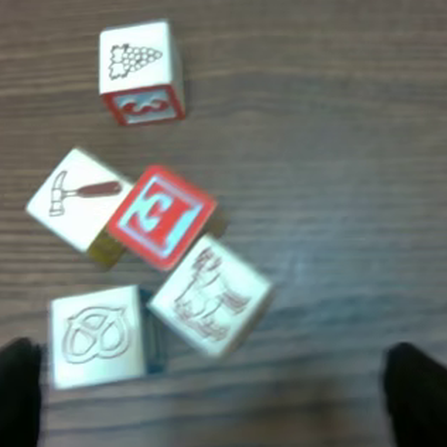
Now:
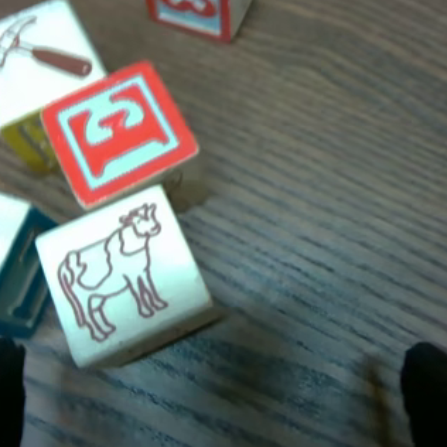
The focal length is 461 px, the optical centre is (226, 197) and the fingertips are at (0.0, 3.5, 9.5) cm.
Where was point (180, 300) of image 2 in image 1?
[254, 293]
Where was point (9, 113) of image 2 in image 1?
[87, 239]
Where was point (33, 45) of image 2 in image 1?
[74, 190]
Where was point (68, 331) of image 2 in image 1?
[201, 343]
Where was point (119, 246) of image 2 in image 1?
[202, 282]
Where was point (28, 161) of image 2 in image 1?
[101, 262]
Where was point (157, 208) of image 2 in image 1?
[212, 248]
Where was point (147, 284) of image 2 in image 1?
[230, 294]
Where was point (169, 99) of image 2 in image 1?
[182, 180]
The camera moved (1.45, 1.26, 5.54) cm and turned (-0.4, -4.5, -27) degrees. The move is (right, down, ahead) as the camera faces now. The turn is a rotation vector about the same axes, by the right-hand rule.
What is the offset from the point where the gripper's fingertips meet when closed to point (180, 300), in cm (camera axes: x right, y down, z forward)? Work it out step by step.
Same point in image 1: (254, 293)
Lens distortion: small
Corrected for the turn = (254, 293) rotated by (0.4, 4.5, 27) degrees = (243, 301)
Parallax in x = 243 - 180 = 63 px
Pixels from centre = 243 - 226 = 17 px
Depth = (focal length * move right - pixels from centre * move ahead) / parallax = (461 * 1.45 - 17 * 5.54) / 63 = (668.45 - 94.18) / 63 = 574.27 / 63 = 9.1 cm
Right of the camera = (x - centre x) * depth / focal length = (180 - 226) * 9.1 / 461 = -0.9 cm
Down from the camera = (y - centre y) * depth / focal length = (300 - 197) * 9.1 / 461 = 2.0 cm
Offset = (right, down, depth) - fingertips = (-0.9, 2.0, 9.1) - (0.0, 3.5, 9.5) = (-0.9, -1.5, -0.4) cm
Between the fingers? maybe
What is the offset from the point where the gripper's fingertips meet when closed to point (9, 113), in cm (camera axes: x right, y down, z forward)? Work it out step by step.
Same point in image 1: (87, 239)
Lens distortion: small
Corrected for the turn = (87, 239) rotated by (0.4, 4.5, 27) degrees = (121, 177)
Parallax in x = 121 - 9 = 112 px
Pixels from centre = 121 - 226 = -105 px
Depth = (focal length * move right - pixels from centre * move ahead) / parallax = (461 * 1.45 - (-105) * 5.54) / 112 = (668.45 - (-581.7)) / 112 = 1250.15 / 112 = 11.2 cm
Right of the camera = (x - centre x) * depth / focal length = (9 - 226) * 11.2 / 461 = -5.3 cm
Down from the camera = (y - centre y) * depth / focal length = (113 - 197) * 11.2 / 461 = -2.0 cm
Offset = (right, down, depth) - fingertips = (-5.3, -2.0, 11.2) - (0.0, 3.5, 9.5) = (-5.3, -5.5, 1.7) cm
Between the fingers? no
